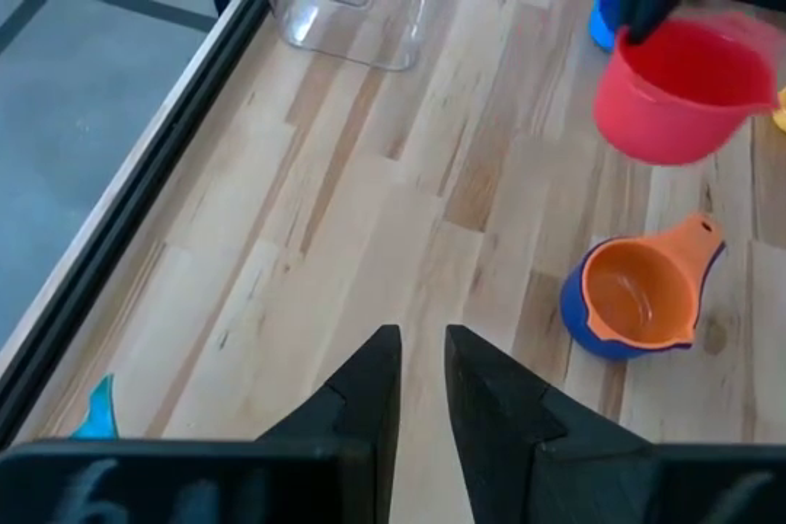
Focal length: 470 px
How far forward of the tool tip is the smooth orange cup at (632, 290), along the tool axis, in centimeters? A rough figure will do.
Around 25 centimeters forward.
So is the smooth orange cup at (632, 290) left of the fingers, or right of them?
The smooth orange cup at (632, 290)? right.
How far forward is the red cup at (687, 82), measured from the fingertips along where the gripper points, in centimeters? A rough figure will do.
18 centimeters or so.
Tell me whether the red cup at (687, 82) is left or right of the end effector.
The answer is right.
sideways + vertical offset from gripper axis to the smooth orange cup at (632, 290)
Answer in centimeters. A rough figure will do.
Move the gripper 19 centimeters right and 9 centimeters down.
